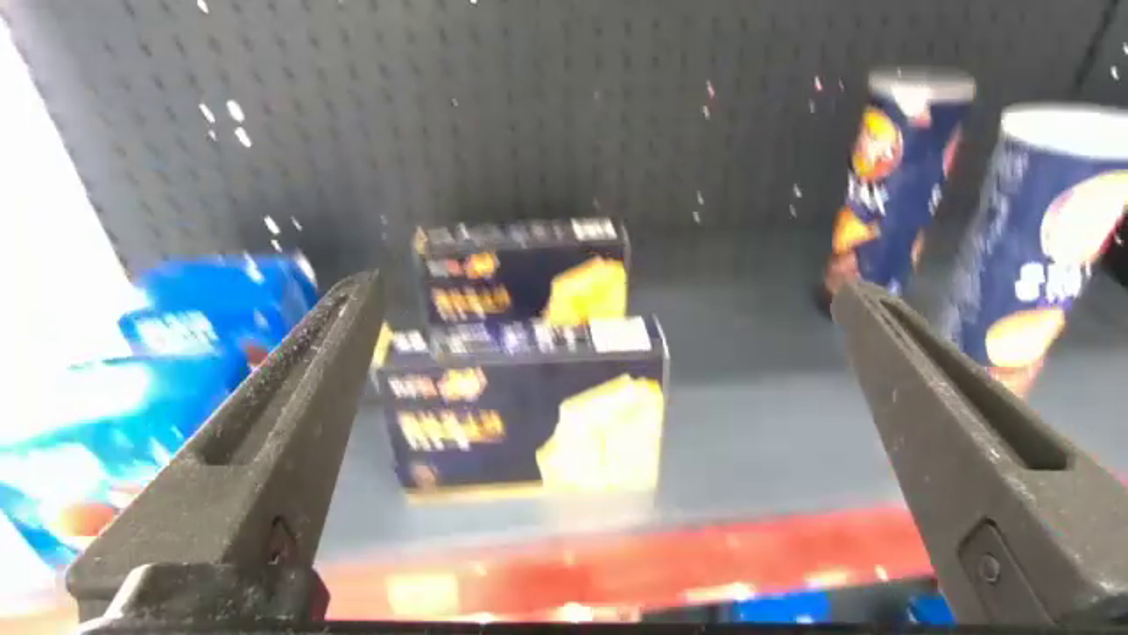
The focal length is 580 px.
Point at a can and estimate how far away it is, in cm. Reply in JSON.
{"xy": [1054, 187], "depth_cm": 30.2}
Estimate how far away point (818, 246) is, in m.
0.602
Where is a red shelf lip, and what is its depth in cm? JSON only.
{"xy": [608, 575], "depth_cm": 32.8}
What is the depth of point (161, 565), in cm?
6.1
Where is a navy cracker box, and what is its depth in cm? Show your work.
Position in the image: (522, 399)
Edge pixels: (386, 413), (663, 403)
Apparent size = √((663 - 386)² + (413 - 403)²) = 277 px
Real size ≈ 15.8 cm
Distance = focal length · real size / apparent size = 580 · 15.8 / 277 = 33.1 cm
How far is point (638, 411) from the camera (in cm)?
34.1
